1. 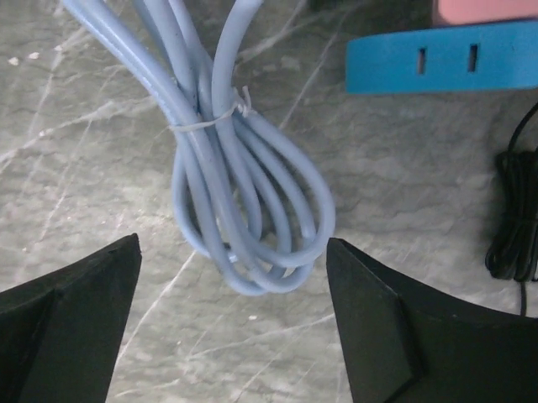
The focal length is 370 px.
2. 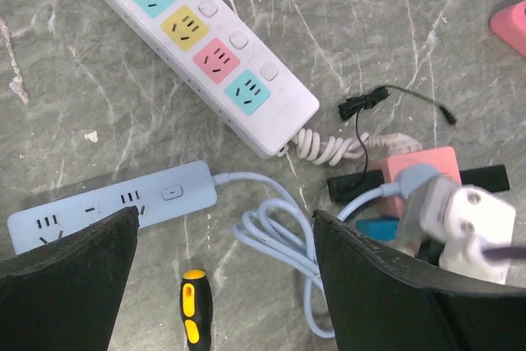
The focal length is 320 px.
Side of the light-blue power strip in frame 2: left.
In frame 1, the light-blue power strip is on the right.
